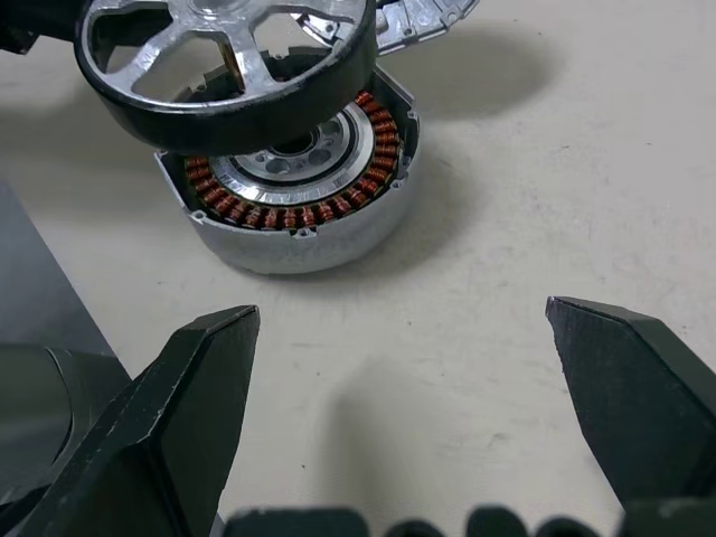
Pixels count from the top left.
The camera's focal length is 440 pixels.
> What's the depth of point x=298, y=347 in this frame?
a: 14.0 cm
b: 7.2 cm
a
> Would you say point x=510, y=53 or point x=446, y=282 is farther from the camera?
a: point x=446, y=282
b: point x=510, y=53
b
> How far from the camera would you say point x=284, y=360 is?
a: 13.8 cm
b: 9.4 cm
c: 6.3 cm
a
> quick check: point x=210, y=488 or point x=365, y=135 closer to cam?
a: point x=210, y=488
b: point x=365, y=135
a
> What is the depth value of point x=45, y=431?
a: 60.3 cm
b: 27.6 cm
b
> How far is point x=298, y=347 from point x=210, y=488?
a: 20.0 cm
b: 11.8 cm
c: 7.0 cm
c
